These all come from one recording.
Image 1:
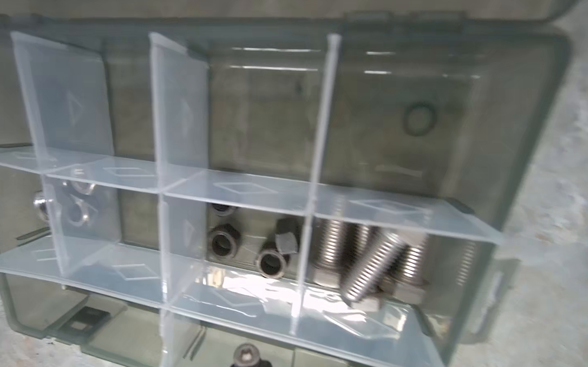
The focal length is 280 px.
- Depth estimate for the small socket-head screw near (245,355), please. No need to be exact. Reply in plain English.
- The distance between the camera and the small socket-head screw near (245,355) comes out to 8 cm.
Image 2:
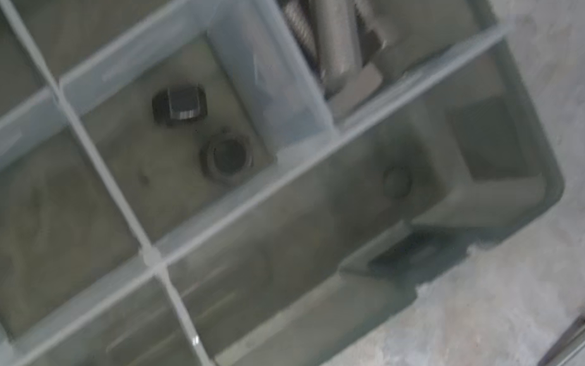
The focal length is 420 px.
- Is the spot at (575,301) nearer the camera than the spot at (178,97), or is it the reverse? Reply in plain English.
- Checking the spot at (575,301) against the spot at (178,97), the one with less depth is the spot at (178,97).
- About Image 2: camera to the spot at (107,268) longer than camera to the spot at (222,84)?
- No.
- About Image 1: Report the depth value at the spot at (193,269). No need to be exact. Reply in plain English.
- Seen from the camera, the spot at (193,269) lies at a depth of 17 cm.
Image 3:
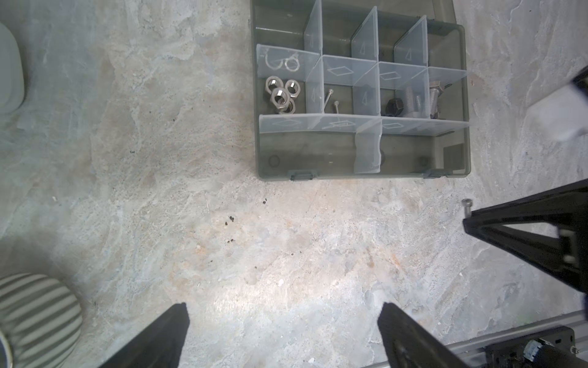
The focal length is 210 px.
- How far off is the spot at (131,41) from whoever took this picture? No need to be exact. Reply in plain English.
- Relative to the camera, the spot at (131,41) sits at a depth of 24 cm.
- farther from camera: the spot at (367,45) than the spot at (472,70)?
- No.
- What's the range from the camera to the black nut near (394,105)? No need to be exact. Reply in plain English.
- The camera is separated from the black nut near (394,105) by 30 cm.
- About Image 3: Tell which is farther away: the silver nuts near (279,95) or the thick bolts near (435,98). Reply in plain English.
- Checking the silver nuts near (279,95) against the thick bolts near (435,98), the farther from the camera turns out to be the thick bolts.
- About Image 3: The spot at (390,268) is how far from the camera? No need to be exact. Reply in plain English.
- The spot at (390,268) lies at roughly 31 cm from the camera.
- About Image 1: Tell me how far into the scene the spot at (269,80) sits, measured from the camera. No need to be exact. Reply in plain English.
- From the lens, the spot at (269,80) is about 17 cm away.
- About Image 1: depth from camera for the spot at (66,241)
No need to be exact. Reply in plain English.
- Measured from the camera, the spot at (66,241) is 15 cm away.
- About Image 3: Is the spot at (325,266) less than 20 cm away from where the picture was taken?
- No.
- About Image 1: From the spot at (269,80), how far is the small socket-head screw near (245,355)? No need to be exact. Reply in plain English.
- The real-world distance between the spot at (269,80) and the small socket-head screw near (245,355) is approximately 14 cm.
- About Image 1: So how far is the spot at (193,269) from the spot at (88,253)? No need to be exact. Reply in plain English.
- The vector from the spot at (193,269) to the spot at (88,253) has a length of 8 cm.
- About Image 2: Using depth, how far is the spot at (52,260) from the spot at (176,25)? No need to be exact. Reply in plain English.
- Measured point to point, the spot at (52,260) and the spot at (176,25) are 10 cm apart.
